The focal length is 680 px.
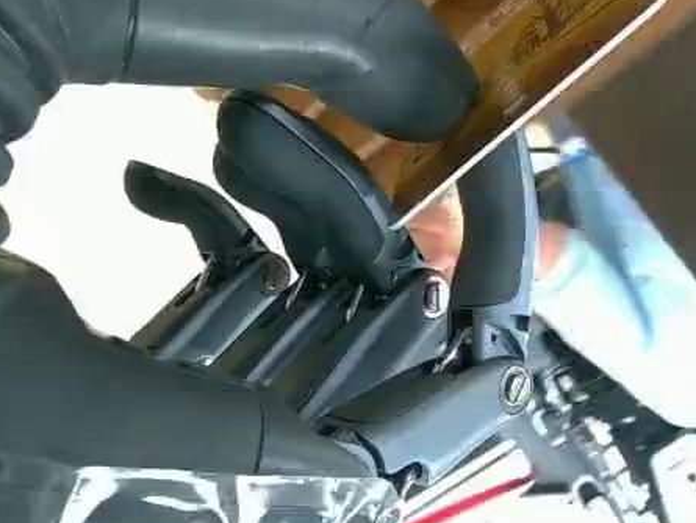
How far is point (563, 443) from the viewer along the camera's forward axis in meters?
2.038

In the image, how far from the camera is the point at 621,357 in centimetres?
82.4

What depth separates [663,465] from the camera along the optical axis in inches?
72.28

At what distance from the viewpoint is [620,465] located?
6.321 ft

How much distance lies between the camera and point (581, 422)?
2.015 meters

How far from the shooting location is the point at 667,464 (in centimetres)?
183.4

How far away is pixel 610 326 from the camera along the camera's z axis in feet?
2.660
